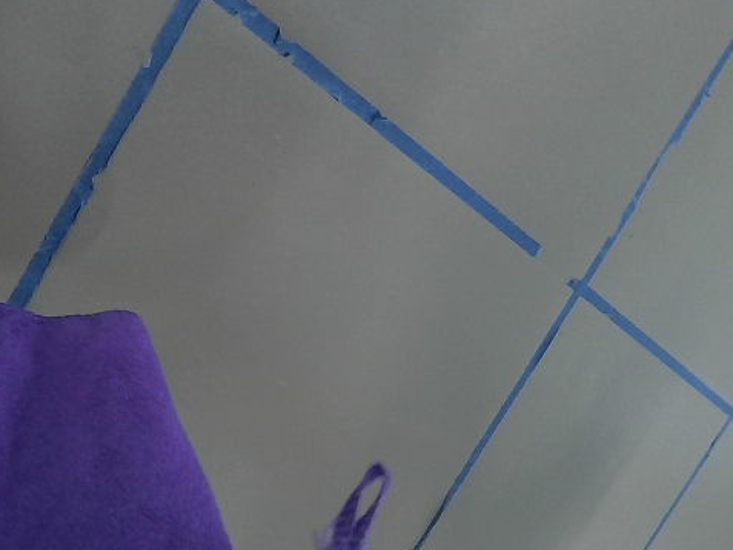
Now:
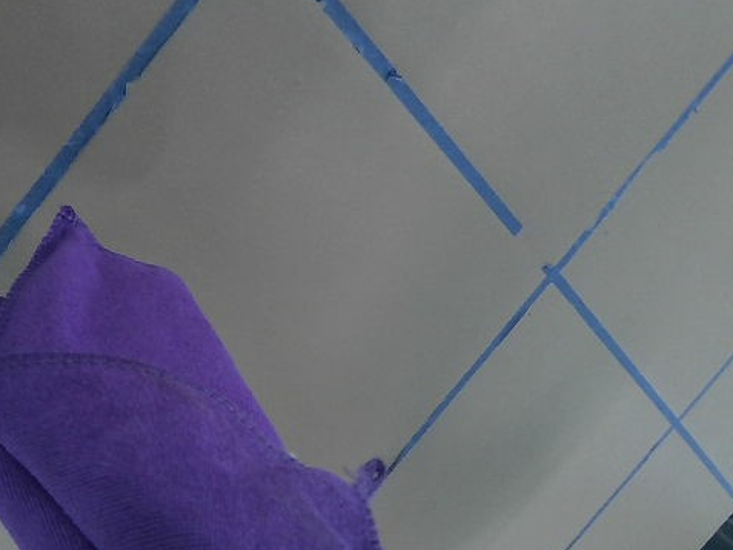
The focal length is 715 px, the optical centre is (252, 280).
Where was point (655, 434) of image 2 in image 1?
[713, 429]
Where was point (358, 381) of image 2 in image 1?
[390, 434]
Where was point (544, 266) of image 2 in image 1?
[570, 281]
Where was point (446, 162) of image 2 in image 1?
[448, 195]
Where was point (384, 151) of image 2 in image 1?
[381, 196]
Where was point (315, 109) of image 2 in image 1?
[300, 167]
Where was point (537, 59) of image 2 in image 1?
[529, 73]
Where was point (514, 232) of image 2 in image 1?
[532, 253]
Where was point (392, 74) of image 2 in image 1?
[377, 116]
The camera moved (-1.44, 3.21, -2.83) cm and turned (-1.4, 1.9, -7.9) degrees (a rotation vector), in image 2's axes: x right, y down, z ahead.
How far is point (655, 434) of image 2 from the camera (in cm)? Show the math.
Match in image 1: (713, 429)
Lens distortion: small
Without the rotation = (713, 429) rotated by (1.4, -1.9, 7.9) degrees = (655, 467)
Parallax in y = 467 - 434 = 33 px
Pixels from centre = 467 - 280 = 187 px
Depth = (focal length * move down - pixels from centre * move ahead) / parallax = (715 * 3.21 - 187 * (-2.83)) / 33 = (2295.15 - (-529.21)) / 33 = 2824.36 / 33 = 85.6 cm
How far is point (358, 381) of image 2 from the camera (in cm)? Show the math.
Match in image 1: (390, 434)
Lens distortion: small
Without the rotation = (390, 434) rotated by (1.4, -1.9, 7.9) degrees = (344, 431)
Parallax in y = 431 - 381 = 50 px
Pixels from centre = 431 - 280 = 151 px
Depth = (focal length * move down - pixels from centre * move ahead) / parallax = (715 * 3.21 - 151 * (-2.83)) / 50 = (2295.15 - (-427.33)) / 50 = 2722.48 / 50 = 54.4 cm
